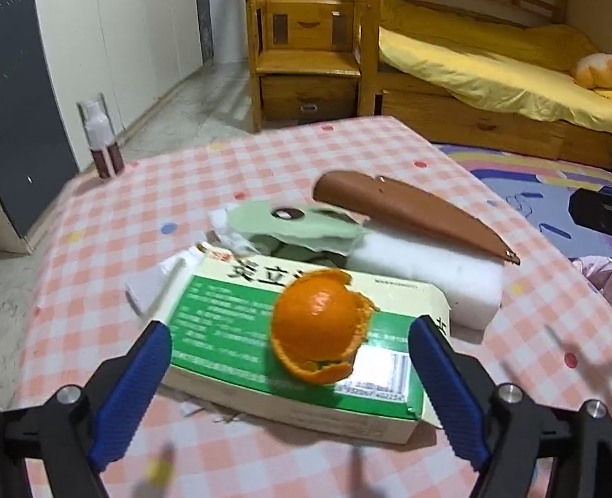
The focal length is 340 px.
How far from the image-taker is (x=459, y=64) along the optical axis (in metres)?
1.092

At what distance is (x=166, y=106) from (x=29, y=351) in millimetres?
1820

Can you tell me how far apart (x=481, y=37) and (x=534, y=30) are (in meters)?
0.717

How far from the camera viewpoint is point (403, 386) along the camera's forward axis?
142 mm

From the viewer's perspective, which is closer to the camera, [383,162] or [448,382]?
[448,382]

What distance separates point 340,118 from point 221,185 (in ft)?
4.042

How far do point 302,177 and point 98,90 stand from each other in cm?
123.2

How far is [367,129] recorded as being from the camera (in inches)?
16.17

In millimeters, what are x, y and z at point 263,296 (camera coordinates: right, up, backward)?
(-22, -25, -177)

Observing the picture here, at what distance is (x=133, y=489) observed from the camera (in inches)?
4.81

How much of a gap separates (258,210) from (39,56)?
1.083 metres

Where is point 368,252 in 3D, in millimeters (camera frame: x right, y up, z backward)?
(38, -2, -207)

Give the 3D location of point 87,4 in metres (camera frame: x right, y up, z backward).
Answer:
(-0.809, 0.912, -0.835)

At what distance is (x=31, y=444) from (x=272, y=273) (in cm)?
15.1

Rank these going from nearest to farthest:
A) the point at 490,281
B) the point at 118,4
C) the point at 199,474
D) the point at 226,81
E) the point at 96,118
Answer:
the point at 199,474, the point at 490,281, the point at 96,118, the point at 118,4, the point at 226,81

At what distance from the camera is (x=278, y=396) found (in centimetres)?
14.3

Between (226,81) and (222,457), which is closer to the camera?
(222,457)

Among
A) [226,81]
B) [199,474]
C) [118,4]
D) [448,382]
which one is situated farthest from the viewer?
[226,81]

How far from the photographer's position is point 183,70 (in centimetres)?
184.5

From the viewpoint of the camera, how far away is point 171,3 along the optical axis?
1.476 m

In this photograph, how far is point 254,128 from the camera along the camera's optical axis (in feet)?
4.467

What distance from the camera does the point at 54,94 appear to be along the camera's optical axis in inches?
32.16

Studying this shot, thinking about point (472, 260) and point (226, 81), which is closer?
point (472, 260)
